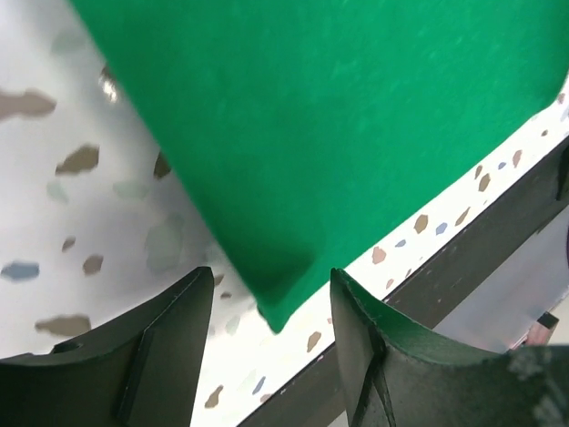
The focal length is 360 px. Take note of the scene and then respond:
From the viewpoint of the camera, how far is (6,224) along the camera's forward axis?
4.18 inches

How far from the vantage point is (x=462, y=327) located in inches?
16.35

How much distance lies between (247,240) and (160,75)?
2.74 inches

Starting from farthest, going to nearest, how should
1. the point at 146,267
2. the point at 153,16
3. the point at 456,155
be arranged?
the point at 456,155
the point at 146,267
the point at 153,16

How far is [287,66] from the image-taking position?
0.118m

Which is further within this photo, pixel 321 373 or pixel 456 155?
pixel 321 373

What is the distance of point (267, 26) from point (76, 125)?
0.211ft

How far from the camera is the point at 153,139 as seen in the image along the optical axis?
0.386 feet

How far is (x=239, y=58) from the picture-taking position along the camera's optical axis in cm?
11.0

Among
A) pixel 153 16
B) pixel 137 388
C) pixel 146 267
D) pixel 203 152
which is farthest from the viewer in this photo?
pixel 146 267

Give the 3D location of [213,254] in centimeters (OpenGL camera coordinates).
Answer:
(-3.1, -1.8, -15.6)

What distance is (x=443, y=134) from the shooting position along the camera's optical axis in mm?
181

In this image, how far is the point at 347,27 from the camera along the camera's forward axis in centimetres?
12.3

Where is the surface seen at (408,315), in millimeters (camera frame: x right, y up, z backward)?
(108, -89, -305)

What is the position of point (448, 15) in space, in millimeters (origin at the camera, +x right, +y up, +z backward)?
(68, 82, -145)

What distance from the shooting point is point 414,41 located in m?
0.141

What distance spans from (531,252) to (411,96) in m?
0.377

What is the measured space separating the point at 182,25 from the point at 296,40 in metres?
0.037

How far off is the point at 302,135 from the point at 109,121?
0.065m

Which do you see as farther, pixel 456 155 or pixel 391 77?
pixel 456 155

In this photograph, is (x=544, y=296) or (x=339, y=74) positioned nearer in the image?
(x=339, y=74)

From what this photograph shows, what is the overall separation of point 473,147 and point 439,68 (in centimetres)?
6.8

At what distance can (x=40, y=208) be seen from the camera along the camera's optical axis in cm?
10.9
